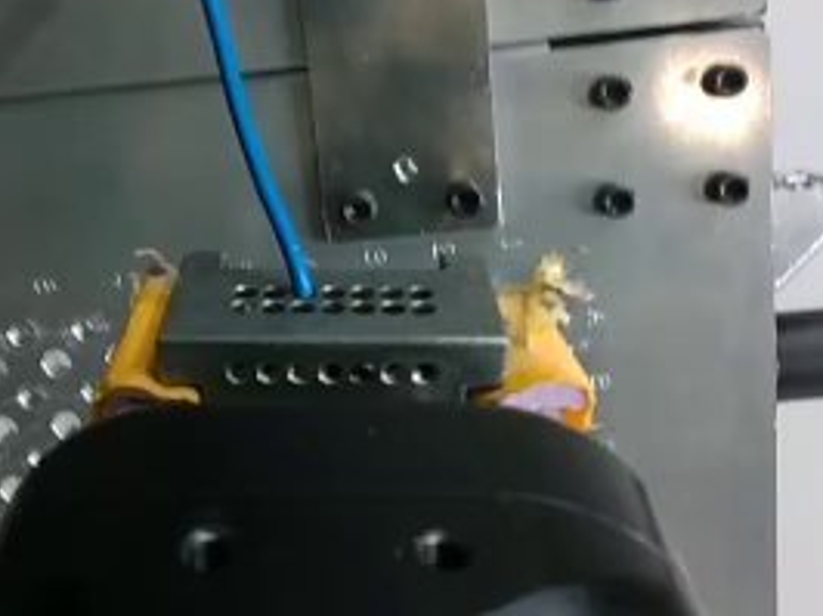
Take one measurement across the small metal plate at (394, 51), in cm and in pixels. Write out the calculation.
True span ≈ 5.0 cm
Edge pixels: (307, 60), (486, 49)
Span in the image = sqrt((486 - 307)^2 + (60 - 49)^2) = 179 px
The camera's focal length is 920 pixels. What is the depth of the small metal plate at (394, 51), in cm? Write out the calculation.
Depth = focal length * true span / span in the image = 920 * 5.0 / 179 = 25.7 cm
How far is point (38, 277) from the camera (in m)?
0.281
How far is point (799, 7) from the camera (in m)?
0.281
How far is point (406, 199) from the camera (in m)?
0.264
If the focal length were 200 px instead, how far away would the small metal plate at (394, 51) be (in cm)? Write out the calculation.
Depth = focal length * true span / span in the image = 200 * 5.0 / 179 = 5.6 cm
